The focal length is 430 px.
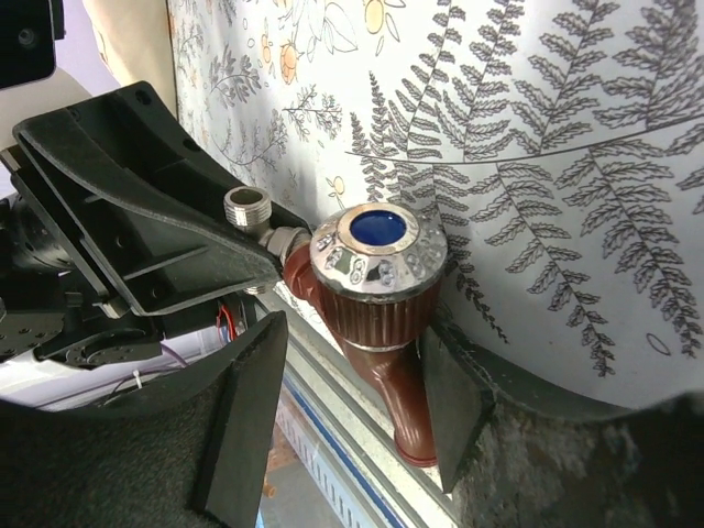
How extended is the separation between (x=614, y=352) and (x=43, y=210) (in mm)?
228

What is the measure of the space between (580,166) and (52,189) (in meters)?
0.216

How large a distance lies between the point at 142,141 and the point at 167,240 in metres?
0.058

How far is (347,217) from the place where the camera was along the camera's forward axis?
13.1 centimetres

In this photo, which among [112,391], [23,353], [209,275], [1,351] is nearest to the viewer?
[209,275]

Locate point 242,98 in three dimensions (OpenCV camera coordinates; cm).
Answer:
(-6.9, -10.4, 26.2)

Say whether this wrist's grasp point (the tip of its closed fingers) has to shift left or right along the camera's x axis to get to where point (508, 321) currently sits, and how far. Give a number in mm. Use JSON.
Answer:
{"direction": "right", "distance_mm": 43}

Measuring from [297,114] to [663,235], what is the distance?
16.3 cm

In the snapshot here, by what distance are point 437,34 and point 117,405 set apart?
0.115m

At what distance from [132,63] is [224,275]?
0.989 feet

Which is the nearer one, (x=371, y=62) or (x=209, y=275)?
(x=371, y=62)

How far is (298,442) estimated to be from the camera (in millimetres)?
332

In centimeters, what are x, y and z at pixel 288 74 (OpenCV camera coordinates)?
(-3.1, -9.1, 19.9)

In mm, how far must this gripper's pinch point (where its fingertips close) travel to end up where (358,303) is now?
33

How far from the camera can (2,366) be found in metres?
0.336

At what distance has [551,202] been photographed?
0.098 meters

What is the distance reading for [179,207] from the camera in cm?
18.9

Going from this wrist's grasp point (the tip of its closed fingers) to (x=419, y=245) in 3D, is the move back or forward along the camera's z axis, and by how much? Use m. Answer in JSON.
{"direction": "back", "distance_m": 0.029}

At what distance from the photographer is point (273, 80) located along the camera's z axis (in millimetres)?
216

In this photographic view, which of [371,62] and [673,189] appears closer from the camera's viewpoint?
[673,189]

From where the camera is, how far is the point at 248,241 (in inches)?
7.42

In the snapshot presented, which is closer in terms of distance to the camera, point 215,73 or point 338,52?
point 338,52

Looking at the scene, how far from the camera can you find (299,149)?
8.20 inches

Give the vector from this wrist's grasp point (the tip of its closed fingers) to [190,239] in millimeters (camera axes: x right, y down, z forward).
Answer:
(-74, -32, 45)

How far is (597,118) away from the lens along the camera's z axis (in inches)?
3.34

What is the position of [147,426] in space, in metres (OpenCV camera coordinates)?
(-0.027, 0.020, 0.055)

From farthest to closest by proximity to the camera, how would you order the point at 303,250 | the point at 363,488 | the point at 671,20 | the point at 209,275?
1. the point at 363,488
2. the point at 209,275
3. the point at 303,250
4. the point at 671,20
